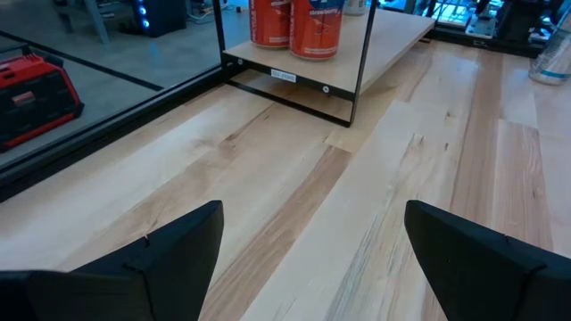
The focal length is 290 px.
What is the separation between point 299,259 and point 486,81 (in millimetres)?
456

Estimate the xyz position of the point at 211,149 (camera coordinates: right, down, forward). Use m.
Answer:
(-0.080, -0.015, 0.304)

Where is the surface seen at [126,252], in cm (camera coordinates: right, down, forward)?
(-3.7, 2.1, 6.6)

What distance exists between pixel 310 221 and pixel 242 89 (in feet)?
0.813

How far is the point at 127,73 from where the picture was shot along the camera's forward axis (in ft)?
7.031

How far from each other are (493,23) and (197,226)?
83.6cm

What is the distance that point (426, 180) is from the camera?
28.0 cm

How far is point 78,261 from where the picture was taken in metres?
0.200

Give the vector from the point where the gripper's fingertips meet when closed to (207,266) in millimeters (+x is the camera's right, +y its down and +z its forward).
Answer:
(-35, 13, -20)

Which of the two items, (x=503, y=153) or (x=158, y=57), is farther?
(x=158, y=57)

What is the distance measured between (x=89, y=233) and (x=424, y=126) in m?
0.363

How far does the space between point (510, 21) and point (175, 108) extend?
643 mm

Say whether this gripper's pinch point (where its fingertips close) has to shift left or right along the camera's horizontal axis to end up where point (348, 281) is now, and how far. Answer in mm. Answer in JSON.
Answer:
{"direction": "right", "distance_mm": 31}

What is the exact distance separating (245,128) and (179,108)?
0.321ft

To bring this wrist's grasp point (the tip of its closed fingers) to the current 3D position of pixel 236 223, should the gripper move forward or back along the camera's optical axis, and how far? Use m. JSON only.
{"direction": "forward", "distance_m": 0.122}

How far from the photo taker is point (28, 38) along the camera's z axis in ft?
8.572

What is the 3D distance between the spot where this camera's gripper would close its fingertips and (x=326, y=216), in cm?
13.6

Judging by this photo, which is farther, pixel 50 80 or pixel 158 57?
pixel 158 57

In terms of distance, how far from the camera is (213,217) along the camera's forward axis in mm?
94

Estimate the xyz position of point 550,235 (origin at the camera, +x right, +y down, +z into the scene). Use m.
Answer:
(0.216, 0.060, 0.235)

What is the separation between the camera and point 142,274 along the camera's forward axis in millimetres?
58

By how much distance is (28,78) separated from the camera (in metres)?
1.435

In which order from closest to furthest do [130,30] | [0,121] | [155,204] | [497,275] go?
[497,275], [155,204], [0,121], [130,30]

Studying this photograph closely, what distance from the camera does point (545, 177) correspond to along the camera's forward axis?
29.0 centimetres

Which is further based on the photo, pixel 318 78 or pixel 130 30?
pixel 130 30

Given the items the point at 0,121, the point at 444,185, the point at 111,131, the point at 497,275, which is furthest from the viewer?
the point at 0,121

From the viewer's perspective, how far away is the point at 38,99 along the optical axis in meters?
1.496
